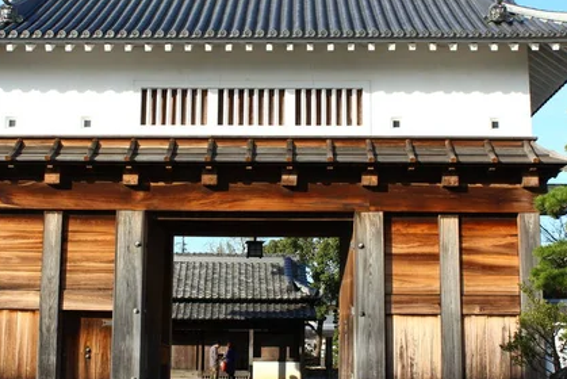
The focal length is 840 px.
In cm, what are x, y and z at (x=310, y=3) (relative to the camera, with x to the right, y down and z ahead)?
(61, -418, 1872)

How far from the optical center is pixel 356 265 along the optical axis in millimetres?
15661

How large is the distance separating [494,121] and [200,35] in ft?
19.3

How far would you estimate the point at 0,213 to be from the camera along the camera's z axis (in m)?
15.9

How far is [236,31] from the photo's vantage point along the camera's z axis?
15747 millimetres

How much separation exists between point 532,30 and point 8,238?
10.7m

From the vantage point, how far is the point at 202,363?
99.9 ft

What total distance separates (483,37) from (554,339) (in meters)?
5.58

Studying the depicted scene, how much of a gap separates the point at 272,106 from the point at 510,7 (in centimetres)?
543

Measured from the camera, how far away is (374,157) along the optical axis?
15.3 m

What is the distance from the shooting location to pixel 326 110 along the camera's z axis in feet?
53.3

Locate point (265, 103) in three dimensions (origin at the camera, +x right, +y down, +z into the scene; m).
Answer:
(-0.34, -1.67, 16.22)

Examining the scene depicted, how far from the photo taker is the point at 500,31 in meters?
15.8

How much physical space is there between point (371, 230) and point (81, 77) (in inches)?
252

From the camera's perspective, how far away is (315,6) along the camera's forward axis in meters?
18.5

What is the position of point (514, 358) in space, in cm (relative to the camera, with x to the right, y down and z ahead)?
(393, 286, 1447)

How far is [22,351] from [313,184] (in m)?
6.28

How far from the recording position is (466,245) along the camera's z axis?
1585cm
